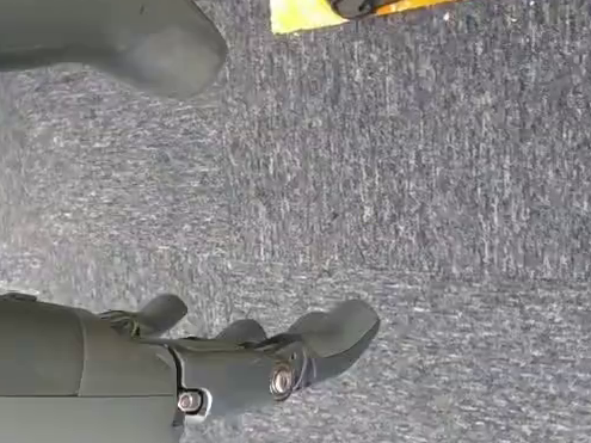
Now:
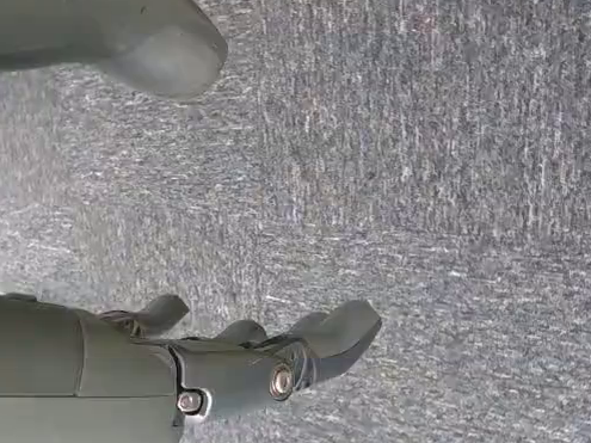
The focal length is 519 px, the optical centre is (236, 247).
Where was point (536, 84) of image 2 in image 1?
[485, 129]
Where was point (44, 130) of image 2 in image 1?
[12, 172]
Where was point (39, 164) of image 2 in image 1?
[8, 205]
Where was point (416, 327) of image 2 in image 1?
[383, 362]
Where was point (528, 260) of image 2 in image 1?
[487, 296]
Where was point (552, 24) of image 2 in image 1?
[495, 74]
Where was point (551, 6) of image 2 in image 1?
[493, 58]
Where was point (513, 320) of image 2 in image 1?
[476, 354]
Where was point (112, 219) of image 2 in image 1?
[82, 259]
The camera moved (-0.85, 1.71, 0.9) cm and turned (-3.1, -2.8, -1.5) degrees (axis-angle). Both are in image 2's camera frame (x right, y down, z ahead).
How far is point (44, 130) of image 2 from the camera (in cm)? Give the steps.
In image 1: (12, 172)
Lens distortion: small
Without the rotation = (12, 172) rotated by (3.1, 2.8, 1.5) degrees = (42, 139)
Shift in y = 139 - 130 = 9 px, too small to triangulate
Depth ≈ 104.4 cm
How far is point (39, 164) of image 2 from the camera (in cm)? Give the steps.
In image 1: (8, 205)
Lens distortion: small
Without the rotation = (8, 205) rotated by (3.1, 2.8, 1.5) degrees = (38, 172)
Shift in y = 172 - 164 = 8 px, too small to triangulate
Depth ≈ 107.8 cm
